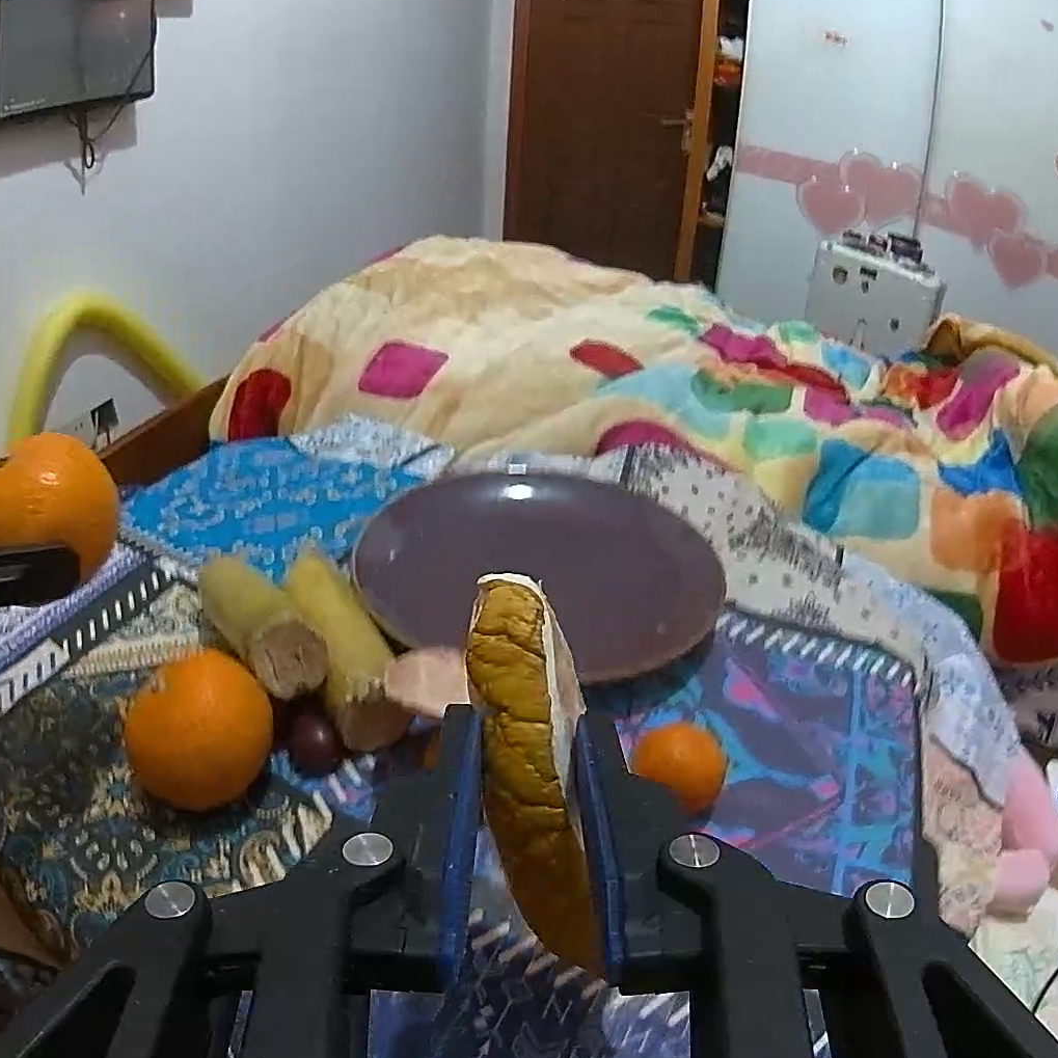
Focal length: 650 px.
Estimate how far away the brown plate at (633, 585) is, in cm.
34.5
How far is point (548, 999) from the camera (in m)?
0.173
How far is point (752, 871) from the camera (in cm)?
6.8
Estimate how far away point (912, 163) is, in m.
1.383
